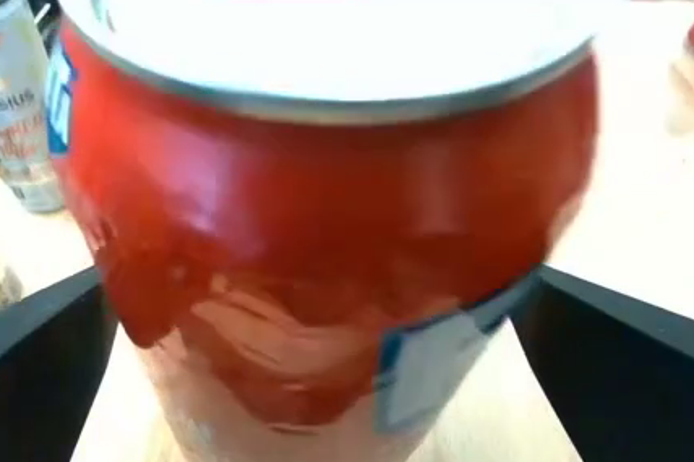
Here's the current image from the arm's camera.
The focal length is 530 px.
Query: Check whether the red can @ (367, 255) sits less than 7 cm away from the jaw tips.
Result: Yes.
